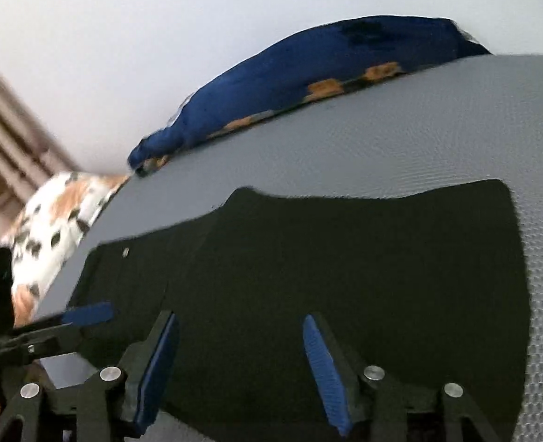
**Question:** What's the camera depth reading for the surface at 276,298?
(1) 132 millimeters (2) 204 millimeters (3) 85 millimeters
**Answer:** 2

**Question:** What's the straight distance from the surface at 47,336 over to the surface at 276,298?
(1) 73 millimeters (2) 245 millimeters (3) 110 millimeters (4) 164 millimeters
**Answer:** 4

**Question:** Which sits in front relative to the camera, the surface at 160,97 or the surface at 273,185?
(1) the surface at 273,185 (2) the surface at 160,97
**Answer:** 1

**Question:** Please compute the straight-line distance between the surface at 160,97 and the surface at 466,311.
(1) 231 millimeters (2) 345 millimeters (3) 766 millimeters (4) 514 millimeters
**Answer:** 3

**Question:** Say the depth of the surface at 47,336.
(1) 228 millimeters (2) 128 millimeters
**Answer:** 2

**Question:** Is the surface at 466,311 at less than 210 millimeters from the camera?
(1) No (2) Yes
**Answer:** 2

